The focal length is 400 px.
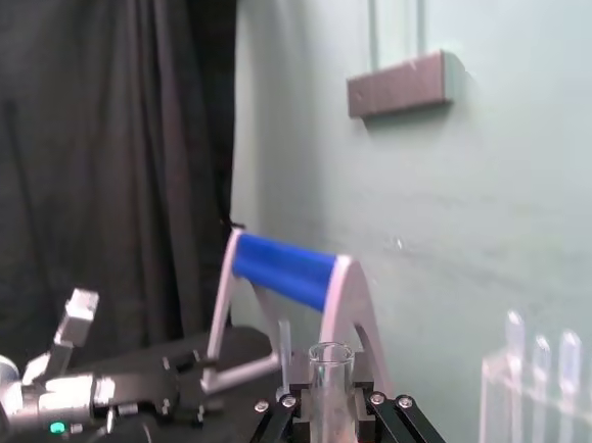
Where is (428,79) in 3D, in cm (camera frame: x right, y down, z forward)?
(24.6, -26.4, 73.8)

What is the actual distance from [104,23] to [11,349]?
98.1cm

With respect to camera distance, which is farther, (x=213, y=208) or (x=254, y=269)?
(x=213, y=208)

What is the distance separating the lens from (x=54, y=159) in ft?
3.803

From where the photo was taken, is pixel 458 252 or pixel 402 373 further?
pixel 402 373

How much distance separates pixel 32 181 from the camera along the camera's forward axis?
3.755 feet

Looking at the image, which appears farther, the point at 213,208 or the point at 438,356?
the point at 213,208

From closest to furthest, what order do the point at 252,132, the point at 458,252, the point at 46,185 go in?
1. the point at 458,252
2. the point at 46,185
3. the point at 252,132

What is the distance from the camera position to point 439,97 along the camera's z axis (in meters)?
0.728

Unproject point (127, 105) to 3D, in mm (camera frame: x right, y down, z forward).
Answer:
(-478, -329, 1150)

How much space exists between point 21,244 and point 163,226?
1.359 ft

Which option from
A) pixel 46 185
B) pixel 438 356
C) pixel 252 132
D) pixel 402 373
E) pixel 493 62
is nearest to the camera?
pixel 493 62

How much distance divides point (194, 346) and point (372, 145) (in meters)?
0.598

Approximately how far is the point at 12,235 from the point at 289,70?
0.916 metres

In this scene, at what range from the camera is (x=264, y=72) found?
1299 mm

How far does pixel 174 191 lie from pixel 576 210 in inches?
33.38

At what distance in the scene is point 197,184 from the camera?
3.418 feet

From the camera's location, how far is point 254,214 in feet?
4.831

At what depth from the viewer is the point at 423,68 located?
74.4 cm

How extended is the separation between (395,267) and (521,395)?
1.767ft

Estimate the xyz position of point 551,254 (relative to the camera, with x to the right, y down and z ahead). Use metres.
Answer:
(0.407, 0.053, 0.626)

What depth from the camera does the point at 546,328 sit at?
64.5 cm

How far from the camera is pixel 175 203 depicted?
1.025 metres
